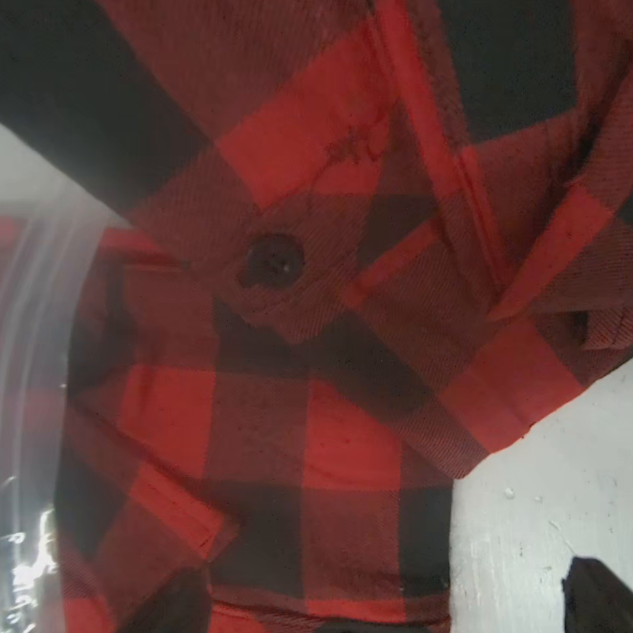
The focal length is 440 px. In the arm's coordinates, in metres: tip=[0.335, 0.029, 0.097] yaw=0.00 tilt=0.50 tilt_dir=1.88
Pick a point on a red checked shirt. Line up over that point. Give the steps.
Red checked shirt: pixel (466, 158)
Where the gripper would land: (377, 475)
Error right in the image ≈ 0.024 m
Error up in the image ≈ 0.087 m
Image right, in the arm's axes = (cos(yaw), sin(yaw)) = (cos(0.00), sin(0.00)) = (1.000, 0.000)
Image up, in the arm's axes = (-sin(yaw), cos(yaw)) = (0.000, 1.000)
Move = error right * image right + error up * image up = 0.024 * (1.000, 0.000) + 0.087 * (0.000, 1.000) = (0.024, 0.087) m
New position = tip + move = (0.335, 0.029) + (0.024, 0.087) = (0.359, 0.116) m
Length of the move = sqrt(0.024^2 + 0.087^2) = 0.090 m
Lined up already (within 0.02 m)? 0.090 >= 0.02, so no
